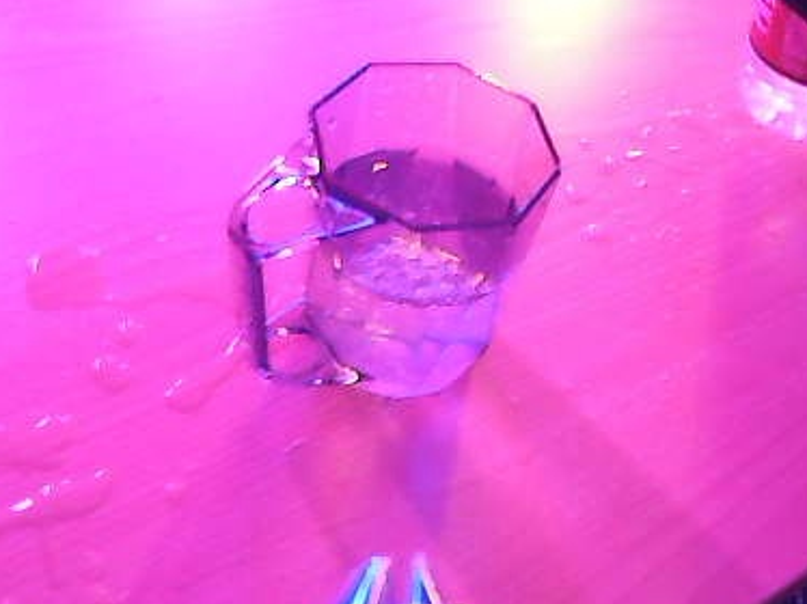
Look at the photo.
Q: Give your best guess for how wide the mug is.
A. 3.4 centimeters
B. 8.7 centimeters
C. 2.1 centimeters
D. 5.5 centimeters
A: B.
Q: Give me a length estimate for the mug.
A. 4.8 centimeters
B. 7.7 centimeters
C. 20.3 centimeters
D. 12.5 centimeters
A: D.
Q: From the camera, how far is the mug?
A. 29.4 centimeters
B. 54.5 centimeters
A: A.
